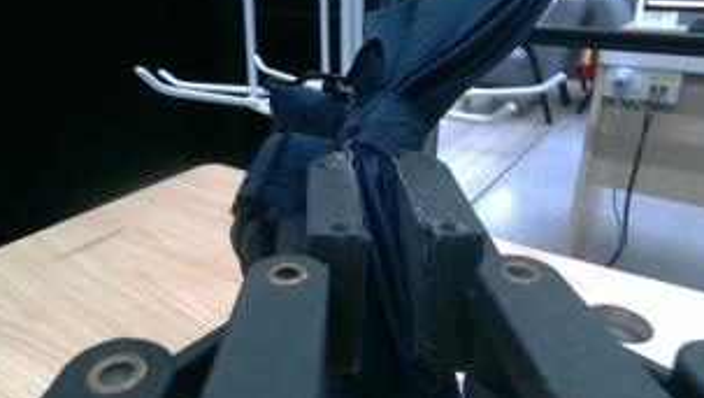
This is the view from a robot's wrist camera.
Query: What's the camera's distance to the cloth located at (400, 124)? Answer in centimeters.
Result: 13.1 centimeters.
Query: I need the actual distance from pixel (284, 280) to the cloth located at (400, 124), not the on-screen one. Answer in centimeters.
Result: 6.9 centimeters.
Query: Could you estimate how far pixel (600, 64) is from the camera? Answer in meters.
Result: 1.313 meters.
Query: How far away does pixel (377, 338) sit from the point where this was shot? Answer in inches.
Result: 3.9 inches.
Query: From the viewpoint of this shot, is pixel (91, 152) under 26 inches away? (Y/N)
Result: N.
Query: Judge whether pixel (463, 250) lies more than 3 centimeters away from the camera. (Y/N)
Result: Y.
